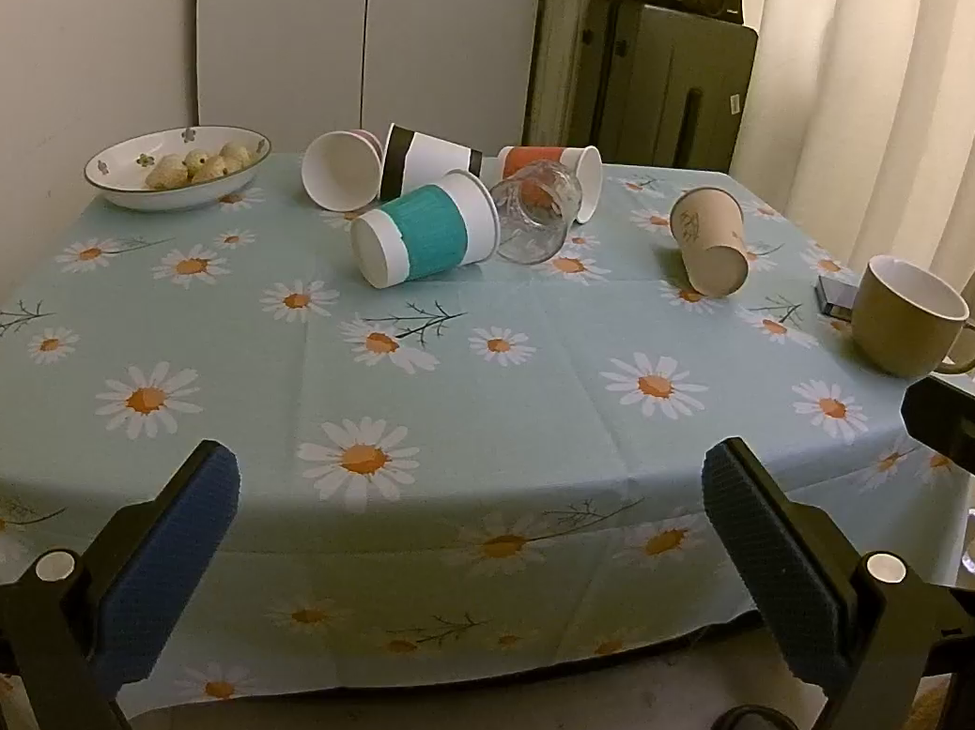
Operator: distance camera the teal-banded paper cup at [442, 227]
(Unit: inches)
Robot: 16.0 in
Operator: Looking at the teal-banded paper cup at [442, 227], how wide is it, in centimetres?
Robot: 6.1 cm
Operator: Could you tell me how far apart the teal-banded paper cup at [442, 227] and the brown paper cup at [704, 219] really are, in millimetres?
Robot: 222 mm
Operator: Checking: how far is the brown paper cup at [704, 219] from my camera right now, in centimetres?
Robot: 46.0 cm
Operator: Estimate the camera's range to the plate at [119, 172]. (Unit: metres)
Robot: 0.541 m
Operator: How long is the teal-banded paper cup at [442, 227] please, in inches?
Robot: 4.2 in
